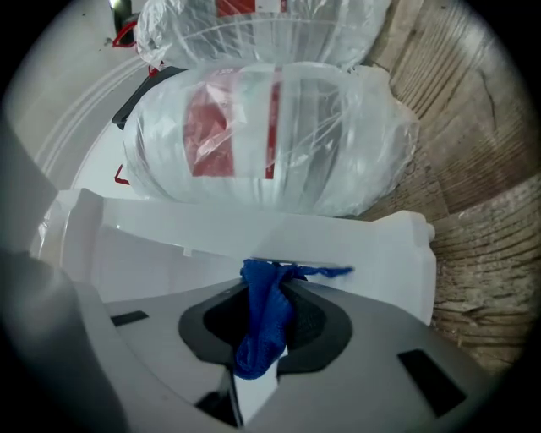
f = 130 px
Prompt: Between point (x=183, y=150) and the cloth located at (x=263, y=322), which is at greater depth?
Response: Point (x=183, y=150).

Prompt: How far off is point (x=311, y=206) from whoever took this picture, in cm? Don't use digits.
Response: Seventeen centimetres.

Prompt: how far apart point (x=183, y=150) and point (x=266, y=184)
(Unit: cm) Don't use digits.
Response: Eleven centimetres.

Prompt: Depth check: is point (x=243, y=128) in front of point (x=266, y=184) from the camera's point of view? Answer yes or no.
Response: Yes.

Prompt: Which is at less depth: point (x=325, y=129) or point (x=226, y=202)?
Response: Point (x=325, y=129).

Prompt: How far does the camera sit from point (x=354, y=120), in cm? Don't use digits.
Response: Ten centimetres.

